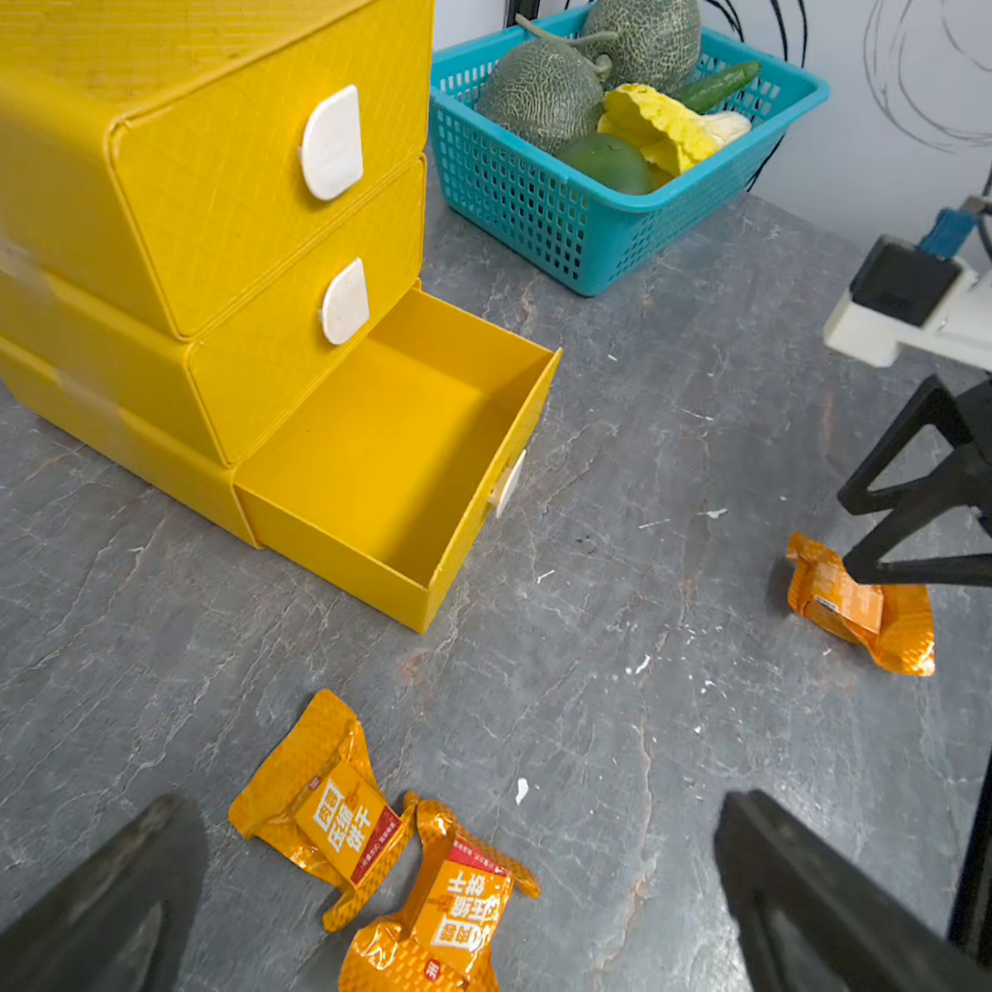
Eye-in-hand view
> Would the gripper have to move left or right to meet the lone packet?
right
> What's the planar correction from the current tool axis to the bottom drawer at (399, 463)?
Move the gripper 0.039 m left and 0.061 m down.
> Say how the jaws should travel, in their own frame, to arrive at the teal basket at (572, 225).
The hand-frame displacement from the fingertips to the teal basket at (572, 225) is 0.093 m right, 0.072 m up and 0.432 m forward.
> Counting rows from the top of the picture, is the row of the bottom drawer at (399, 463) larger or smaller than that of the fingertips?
The row number is smaller for the bottom drawer at (399, 463).
